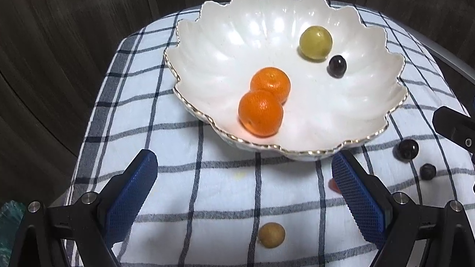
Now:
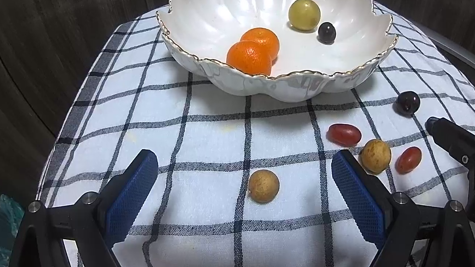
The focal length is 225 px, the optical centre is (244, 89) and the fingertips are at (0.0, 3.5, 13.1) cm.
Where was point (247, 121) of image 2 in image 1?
[258, 169]
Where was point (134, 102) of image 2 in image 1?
[147, 142]
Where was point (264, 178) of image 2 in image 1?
[273, 232]
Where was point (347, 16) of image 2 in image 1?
[358, 47]
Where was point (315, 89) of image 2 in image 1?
[324, 155]
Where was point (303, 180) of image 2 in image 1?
[305, 228]
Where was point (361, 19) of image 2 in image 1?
[373, 53]
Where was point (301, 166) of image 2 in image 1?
[305, 214]
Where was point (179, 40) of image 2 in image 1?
[189, 79]
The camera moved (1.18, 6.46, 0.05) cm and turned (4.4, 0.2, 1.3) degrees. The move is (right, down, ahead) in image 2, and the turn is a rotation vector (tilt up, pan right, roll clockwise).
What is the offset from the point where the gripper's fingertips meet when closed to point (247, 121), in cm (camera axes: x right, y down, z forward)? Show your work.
Match in image 1: (258, 169)
Lens distortion: small
Without the rotation = (258, 169) rotated by (-4.4, -0.2, -1.3) degrees = (260, 189)
Parallax in y = 189 − 121 = 68 px
Pixels from centre = 189 − 89 = 100 px
Depth = (focal length × move down − pixels from centre × move ahead) ÷ parallax = (225 × 6.46 − 100 × 0.05) ÷ 68 = (1453.5 − 5) ÷ 68 = 1448.5 ÷ 68 = 21.3 cm
Right of the camera = (x − centre x) × depth ÷ focal length = (247 − 244) × 21.3 ÷ 225 = 0.3 cm
Down from the camera = (y − centre y) × depth ÷ focal length = (121 − 89) × 21.3 ÷ 225 = 3.0 cm
From the fingertips = (right, down, depth) − fingertips = (0.3, 3.0, 21.3) − (0.0, 3.5, 13.1) = (0.3, -0.5, 8.2) cm
Between the fingers? no
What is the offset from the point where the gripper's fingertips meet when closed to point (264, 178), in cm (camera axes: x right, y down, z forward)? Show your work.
Match in image 1: (273, 232)
Lens distortion: too large to triangulate
Depth by eye ≈ 14.1 cm
Right of the camera ≈ 1.3 cm
Down from the camera ≈ 5.9 cm
From the fingertips = (right, down, depth) − fingertips = (1.3, 5.9, 14.1) − (0.0, 3.5, 13.1) = (1.3, 2.4, 1.0) cm
Between the fingers? no
